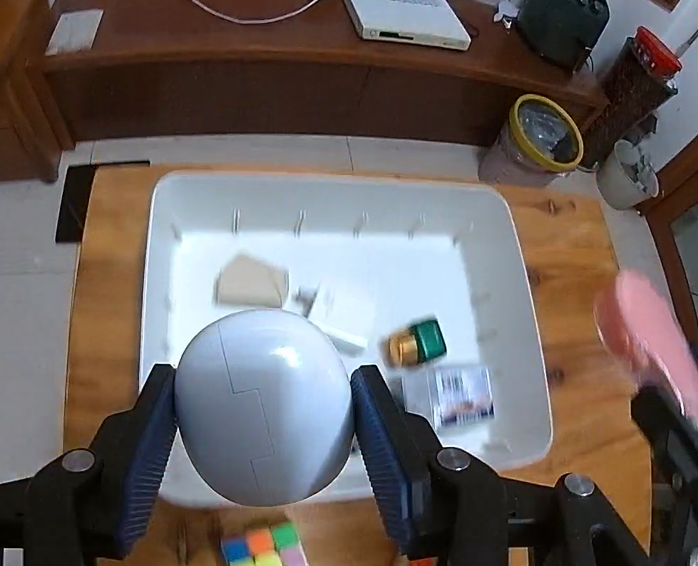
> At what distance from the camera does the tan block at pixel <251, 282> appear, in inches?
14.1 inches
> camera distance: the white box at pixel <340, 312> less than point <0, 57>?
yep
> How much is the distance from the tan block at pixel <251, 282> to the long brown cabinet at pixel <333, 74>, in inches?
33.5 inches
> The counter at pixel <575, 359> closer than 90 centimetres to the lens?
yep
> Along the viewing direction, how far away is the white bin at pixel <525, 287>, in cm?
36.0 centimetres
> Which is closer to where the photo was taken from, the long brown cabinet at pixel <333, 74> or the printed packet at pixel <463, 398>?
the printed packet
